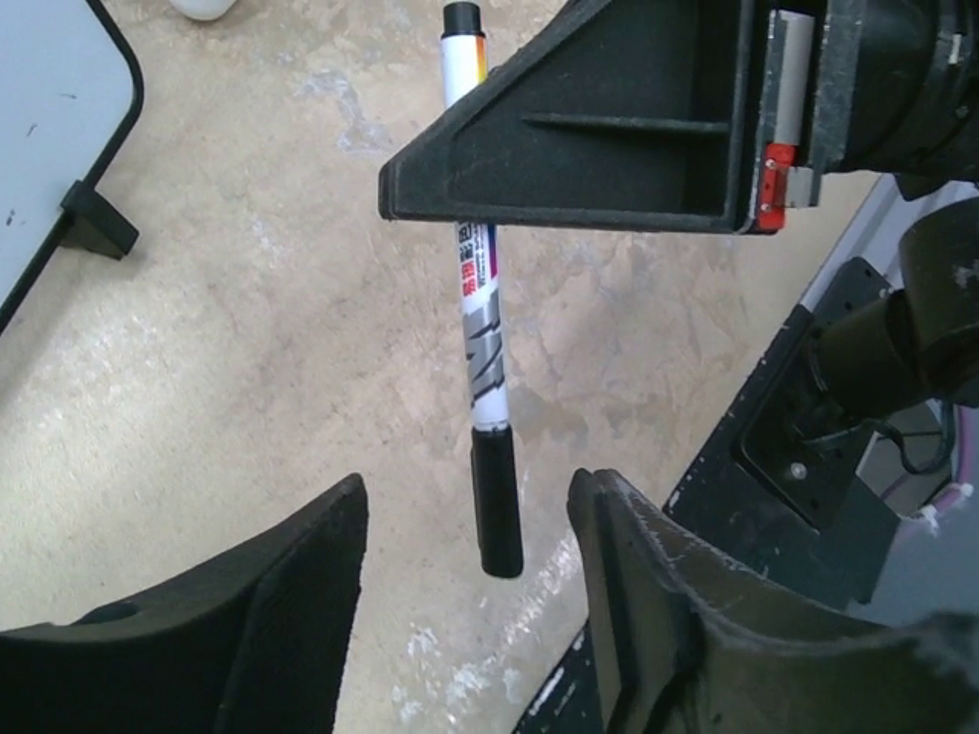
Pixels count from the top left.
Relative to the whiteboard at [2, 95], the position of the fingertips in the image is lower.
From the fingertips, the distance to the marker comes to 0.03 m.
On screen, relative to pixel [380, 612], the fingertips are higher.
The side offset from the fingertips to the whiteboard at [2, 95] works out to 0.17 m to the left.
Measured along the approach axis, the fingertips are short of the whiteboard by 0.14 m.
